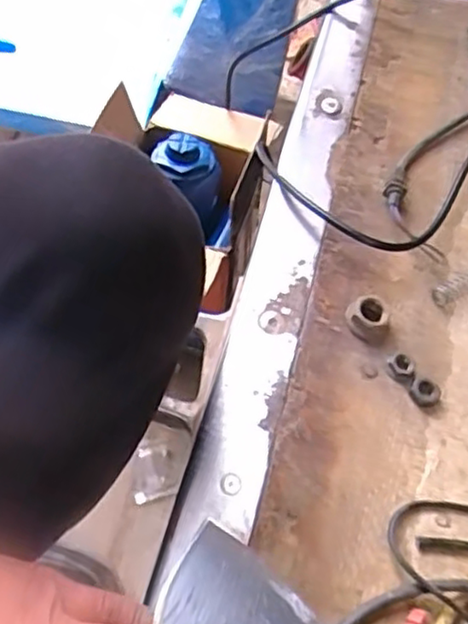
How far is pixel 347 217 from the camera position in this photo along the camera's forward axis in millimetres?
461

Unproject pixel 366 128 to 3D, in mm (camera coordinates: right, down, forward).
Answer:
(98, -138, 498)

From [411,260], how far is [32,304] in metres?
0.25

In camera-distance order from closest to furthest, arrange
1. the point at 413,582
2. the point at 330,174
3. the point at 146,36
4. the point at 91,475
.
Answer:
1. the point at 413,582
2. the point at 91,475
3. the point at 330,174
4. the point at 146,36

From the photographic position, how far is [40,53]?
860 mm

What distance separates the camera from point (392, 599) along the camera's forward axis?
35.1cm

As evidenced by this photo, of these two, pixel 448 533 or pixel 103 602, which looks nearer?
pixel 103 602

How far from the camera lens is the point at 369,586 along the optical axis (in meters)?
0.35

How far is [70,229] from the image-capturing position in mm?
293

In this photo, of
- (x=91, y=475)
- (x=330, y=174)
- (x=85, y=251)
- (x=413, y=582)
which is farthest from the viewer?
(x=330, y=174)

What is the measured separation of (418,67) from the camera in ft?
1.75

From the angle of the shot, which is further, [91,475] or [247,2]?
[247,2]

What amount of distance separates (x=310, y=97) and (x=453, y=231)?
0.489 ft

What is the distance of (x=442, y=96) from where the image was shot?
1.706 ft

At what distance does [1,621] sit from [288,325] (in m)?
0.22

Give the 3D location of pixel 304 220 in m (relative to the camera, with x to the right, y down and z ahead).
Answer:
(0.047, -0.062, 0.450)

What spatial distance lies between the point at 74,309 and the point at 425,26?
16.60 inches

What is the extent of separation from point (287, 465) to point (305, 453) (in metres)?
0.01

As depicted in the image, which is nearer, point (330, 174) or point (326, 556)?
point (326, 556)

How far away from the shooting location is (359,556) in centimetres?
35.9

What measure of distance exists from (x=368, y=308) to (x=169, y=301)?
0.476 feet

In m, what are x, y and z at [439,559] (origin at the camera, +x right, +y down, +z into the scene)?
(0.103, 0.124, 0.364)

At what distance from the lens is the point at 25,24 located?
34.70 inches
